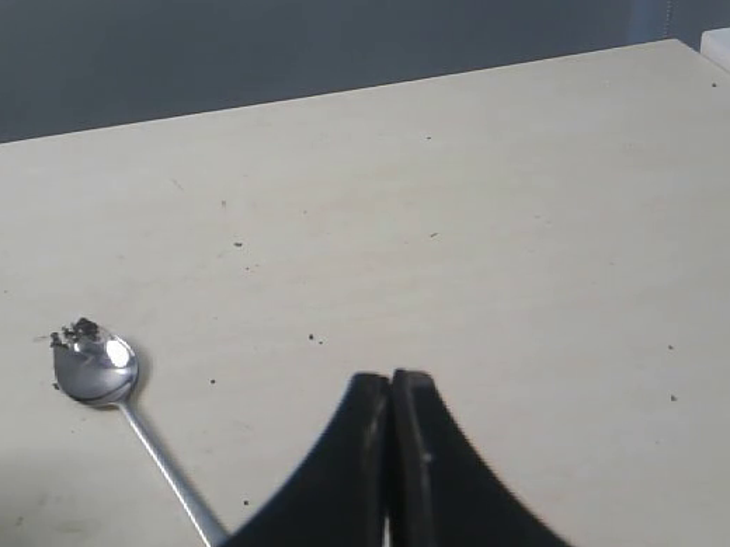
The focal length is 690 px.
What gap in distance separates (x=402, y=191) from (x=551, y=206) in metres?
0.106

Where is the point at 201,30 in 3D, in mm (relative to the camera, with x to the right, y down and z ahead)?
(-206, -308, 874)

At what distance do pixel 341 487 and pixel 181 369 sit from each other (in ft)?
1.045

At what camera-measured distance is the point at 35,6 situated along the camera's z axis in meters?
0.833

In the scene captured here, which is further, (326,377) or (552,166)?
(552,166)

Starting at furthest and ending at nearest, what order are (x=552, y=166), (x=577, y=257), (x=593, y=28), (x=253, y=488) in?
(x=593, y=28) → (x=552, y=166) → (x=577, y=257) → (x=253, y=488)

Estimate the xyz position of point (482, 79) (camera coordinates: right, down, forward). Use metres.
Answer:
(0.108, -0.179, 0.625)

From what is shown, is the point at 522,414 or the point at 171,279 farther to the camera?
the point at 171,279

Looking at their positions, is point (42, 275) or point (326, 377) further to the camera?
point (42, 275)

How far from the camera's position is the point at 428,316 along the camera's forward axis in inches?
15.42

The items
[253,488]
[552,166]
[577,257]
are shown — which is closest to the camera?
[253,488]

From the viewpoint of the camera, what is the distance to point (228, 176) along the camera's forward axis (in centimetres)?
54.4

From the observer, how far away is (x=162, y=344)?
40.2 centimetres

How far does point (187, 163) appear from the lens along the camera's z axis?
0.569m

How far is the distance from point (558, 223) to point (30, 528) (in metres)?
0.331

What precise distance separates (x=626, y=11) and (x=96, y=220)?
756 mm

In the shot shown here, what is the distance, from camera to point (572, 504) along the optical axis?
0.961 ft

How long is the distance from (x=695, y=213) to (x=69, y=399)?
0.383m

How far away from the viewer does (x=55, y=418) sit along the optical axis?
0.369m

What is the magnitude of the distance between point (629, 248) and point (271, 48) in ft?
2.055

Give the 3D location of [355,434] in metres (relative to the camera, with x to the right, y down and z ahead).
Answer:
(-0.001, 0.021, 0.094)

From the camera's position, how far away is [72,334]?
413 millimetres

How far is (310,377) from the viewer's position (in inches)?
14.44
